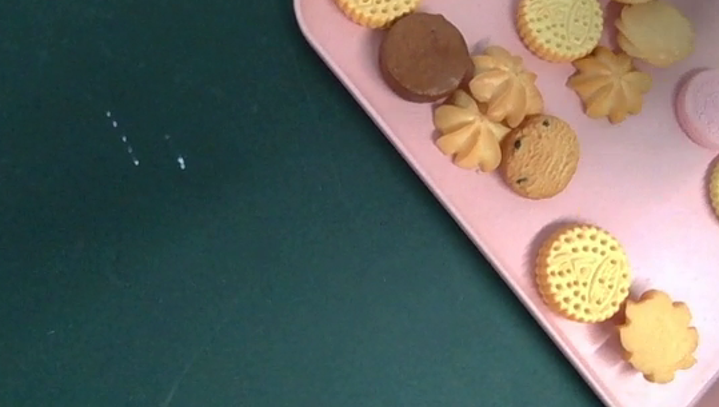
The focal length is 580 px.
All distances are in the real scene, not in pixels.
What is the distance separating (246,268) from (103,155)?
0.277ft

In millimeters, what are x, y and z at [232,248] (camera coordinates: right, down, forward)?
(-59, 21, 271)

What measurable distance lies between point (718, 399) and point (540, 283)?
0.108m

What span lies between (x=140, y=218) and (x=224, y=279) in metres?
0.048

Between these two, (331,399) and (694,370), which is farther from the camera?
(694,370)

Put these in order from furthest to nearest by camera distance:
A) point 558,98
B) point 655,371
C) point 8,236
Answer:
point 558,98 > point 655,371 > point 8,236

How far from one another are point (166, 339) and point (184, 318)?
12 millimetres

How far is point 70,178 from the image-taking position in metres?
0.263

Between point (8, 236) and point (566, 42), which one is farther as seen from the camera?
point (566, 42)

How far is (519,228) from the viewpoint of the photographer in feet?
0.962

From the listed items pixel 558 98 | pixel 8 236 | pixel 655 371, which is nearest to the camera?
pixel 8 236

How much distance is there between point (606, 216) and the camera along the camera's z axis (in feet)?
0.992

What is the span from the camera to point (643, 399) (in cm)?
29.3

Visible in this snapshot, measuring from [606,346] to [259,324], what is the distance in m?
0.171

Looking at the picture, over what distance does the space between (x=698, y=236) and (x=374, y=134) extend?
18.2cm

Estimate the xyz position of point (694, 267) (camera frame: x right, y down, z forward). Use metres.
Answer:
(0.177, 0.034, 0.307)

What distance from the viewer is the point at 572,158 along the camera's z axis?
0.954 feet

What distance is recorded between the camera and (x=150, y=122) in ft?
0.892

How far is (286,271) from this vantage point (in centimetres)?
27.4

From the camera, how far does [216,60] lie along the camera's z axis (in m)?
0.280

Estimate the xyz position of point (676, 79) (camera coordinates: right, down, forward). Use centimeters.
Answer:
(17.7, -6.9, 31.9)

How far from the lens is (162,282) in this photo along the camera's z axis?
265 mm

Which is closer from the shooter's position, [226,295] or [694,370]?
[226,295]
